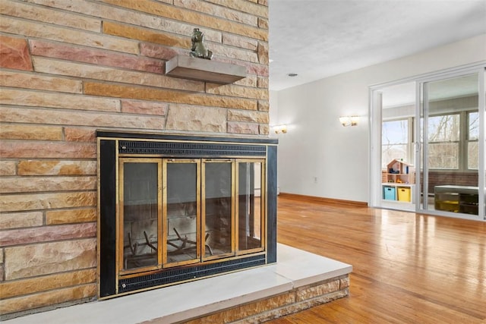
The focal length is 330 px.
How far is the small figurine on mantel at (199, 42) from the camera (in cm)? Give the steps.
Edges: (198, 28), (198, 57)
True size ~ 16.0 cm
Size in pixels = 57 - 28 = 29 px
Depth = focal length * true size / size in pixels = 330 * 16.0 / 29 = 182.1 cm
